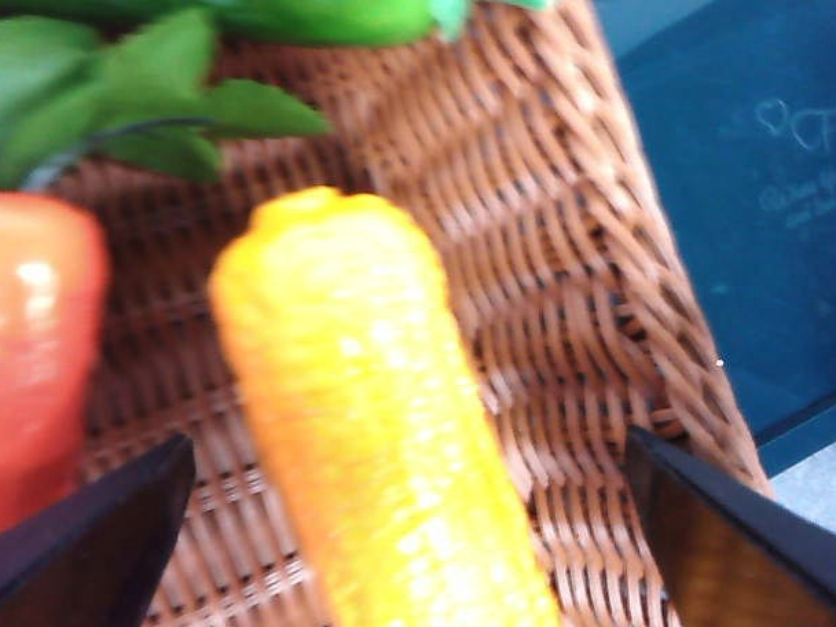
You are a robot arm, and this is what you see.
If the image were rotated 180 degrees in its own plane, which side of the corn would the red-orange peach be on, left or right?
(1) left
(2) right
(2)
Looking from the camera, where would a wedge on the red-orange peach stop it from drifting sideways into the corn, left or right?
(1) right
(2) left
(1)
